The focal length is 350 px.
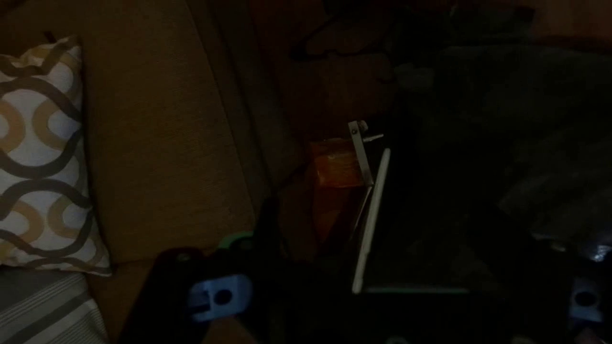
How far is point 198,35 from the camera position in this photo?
610 mm

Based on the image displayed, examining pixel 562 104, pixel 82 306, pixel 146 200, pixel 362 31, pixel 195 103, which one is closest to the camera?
pixel 562 104

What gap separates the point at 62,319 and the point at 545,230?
0.886 meters

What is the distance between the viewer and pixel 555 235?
0.197 m

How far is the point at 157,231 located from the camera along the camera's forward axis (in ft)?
2.237

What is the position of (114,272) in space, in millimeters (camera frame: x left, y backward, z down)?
(421, -760, 215)

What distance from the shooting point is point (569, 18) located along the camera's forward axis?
2.605 feet

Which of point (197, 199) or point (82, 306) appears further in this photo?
point (82, 306)

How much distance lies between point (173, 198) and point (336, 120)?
1.745ft

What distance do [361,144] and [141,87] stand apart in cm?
51.1

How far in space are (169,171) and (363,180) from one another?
49.5 centimetres

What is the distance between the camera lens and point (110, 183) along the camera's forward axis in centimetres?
67.6

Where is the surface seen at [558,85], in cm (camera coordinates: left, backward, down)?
(-18.7, -26.2, -6.6)

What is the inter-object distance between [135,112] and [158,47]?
123mm

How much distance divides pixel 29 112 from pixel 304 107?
64.4 centimetres

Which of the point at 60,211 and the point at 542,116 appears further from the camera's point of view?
the point at 60,211

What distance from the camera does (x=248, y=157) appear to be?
68.0 cm

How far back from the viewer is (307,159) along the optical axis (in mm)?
1056

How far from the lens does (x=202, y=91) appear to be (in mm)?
608

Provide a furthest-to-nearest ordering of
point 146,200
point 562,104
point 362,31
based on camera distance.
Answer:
point 362,31
point 146,200
point 562,104

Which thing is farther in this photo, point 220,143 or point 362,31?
point 362,31

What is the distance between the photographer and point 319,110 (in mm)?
1022

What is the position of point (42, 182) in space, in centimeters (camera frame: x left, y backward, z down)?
(45.1, -59.7, 1.5)
